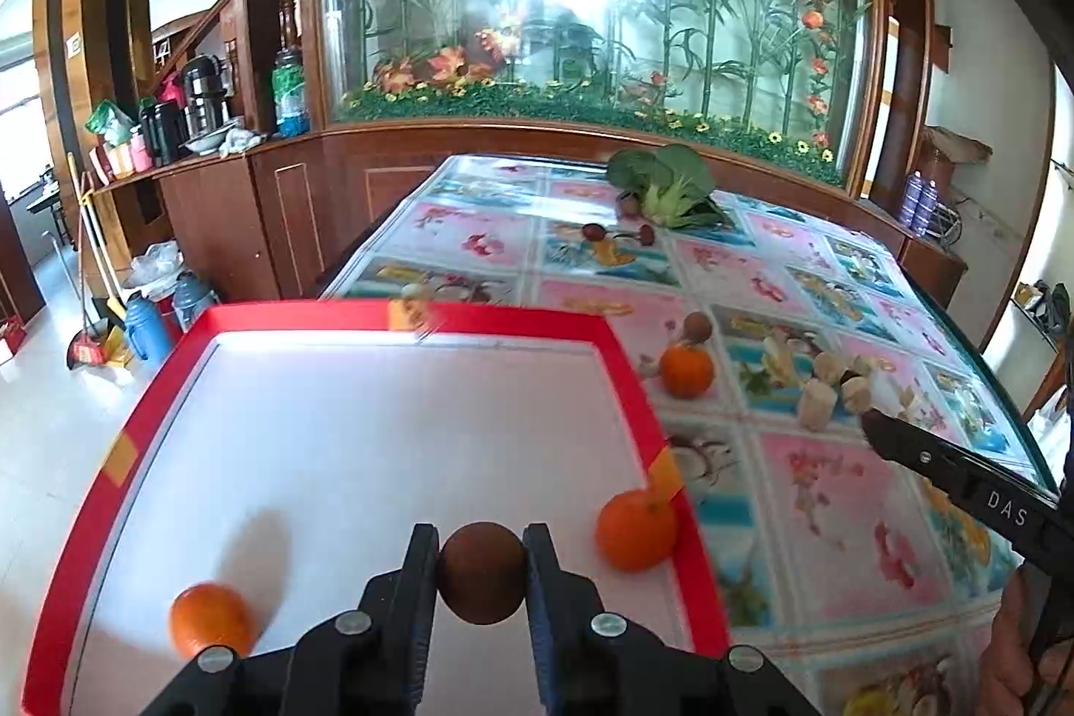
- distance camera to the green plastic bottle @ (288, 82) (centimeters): 98.8
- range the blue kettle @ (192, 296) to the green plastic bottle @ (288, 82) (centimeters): 76.4
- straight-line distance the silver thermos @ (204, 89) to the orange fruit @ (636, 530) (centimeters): 185.6
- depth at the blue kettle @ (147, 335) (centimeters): 123.2
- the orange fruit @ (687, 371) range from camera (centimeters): 24.6
